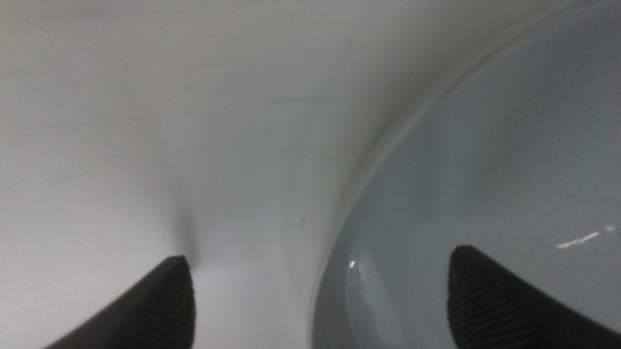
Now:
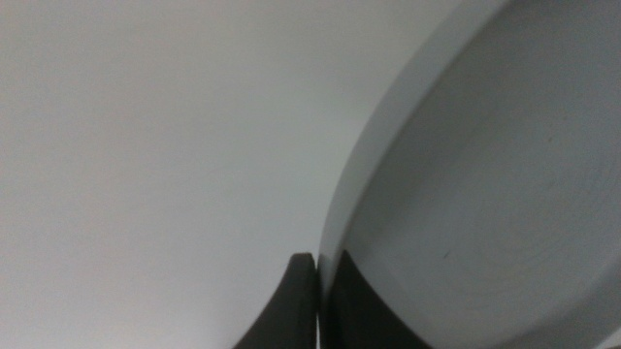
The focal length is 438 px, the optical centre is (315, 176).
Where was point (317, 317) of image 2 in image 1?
on the gripper
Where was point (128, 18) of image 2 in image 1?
out of view
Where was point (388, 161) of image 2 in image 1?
moved
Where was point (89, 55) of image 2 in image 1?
out of view
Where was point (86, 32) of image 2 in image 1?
out of view
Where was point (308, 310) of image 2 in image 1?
on the gripper
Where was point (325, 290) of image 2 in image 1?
on the gripper
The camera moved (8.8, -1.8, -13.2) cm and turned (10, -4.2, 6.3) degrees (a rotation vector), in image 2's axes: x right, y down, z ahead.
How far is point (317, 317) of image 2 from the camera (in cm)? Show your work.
Same point in image 1: it moves with the camera, so can't triangulate
Depth ≈ 10.4 cm
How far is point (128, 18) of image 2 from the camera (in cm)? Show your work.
Same point in image 1: out of view, so can't triangulate
Depth ≈ 21.0 cm
